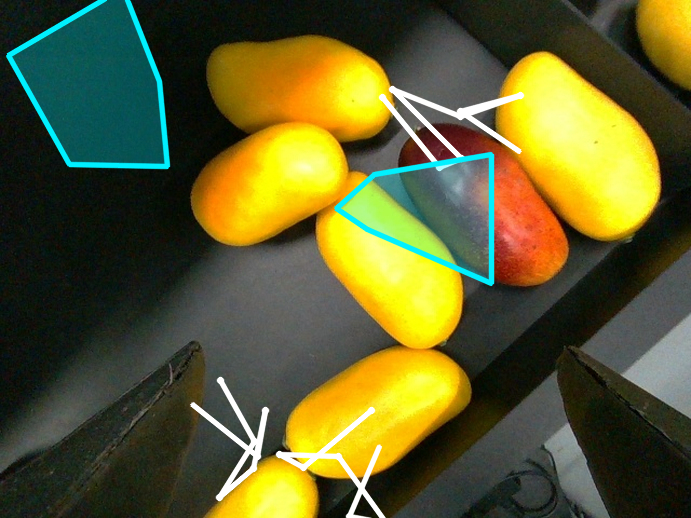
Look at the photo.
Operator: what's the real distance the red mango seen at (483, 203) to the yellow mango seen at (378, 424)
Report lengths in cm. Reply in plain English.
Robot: Straight line: 13.6 cm.
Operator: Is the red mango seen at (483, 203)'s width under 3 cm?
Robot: No
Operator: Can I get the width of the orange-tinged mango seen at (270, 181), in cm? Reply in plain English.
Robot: Looks like 5.6 cm.
